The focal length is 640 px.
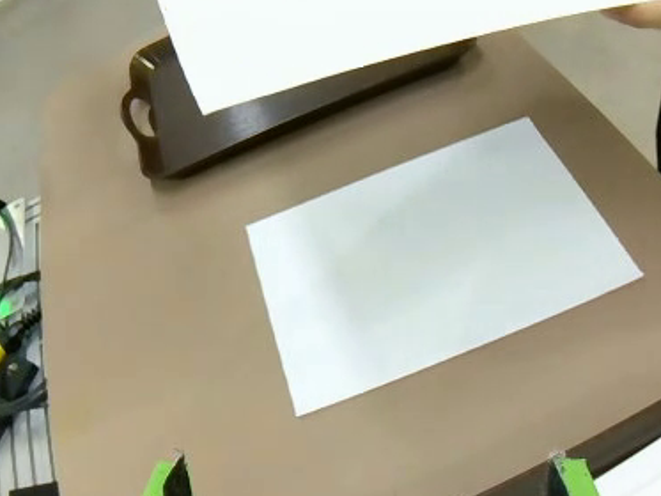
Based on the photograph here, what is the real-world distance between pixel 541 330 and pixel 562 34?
185.4 cm

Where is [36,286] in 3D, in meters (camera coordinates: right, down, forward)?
(-0.424, 0.050, 0.854)

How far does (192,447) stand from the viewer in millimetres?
487

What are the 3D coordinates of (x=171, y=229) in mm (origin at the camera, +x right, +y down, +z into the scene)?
(-163, -20, 643)

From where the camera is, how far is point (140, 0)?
3.065 m

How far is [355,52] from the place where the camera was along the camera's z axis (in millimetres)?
273

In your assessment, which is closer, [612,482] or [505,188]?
[612,482]

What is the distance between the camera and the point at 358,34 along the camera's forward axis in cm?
28.4

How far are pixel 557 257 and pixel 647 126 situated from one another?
4.700ft

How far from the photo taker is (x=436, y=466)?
426mm

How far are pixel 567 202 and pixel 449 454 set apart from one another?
9.68 inches

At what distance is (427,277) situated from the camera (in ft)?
1.718

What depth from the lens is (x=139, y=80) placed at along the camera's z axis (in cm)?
79.8

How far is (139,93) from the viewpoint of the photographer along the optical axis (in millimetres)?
785

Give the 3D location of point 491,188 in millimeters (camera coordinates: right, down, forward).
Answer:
(145, -54, 564)

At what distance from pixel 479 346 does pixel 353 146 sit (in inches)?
10.25

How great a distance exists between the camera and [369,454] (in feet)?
1.463

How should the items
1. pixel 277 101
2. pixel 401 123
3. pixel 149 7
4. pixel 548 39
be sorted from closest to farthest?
pixel 401 123 → pixel 277 101 → pixel 548 39 → pixel 149 7

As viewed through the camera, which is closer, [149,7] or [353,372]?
[353,372]

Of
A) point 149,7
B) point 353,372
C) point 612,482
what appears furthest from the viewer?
point 149,7

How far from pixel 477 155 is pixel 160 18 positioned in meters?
2.667

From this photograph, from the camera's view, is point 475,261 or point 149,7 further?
point 149,7

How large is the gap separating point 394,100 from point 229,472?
413 mm
